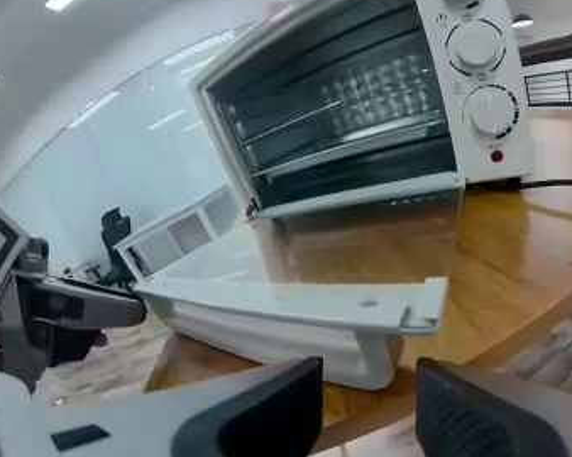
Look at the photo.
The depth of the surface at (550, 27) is 266 centimeters.
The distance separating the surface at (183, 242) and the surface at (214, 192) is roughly 103 centimeters.
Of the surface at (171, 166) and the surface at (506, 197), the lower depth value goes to the surface at (506, 197).
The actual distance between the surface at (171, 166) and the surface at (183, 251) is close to 103 centimeters.
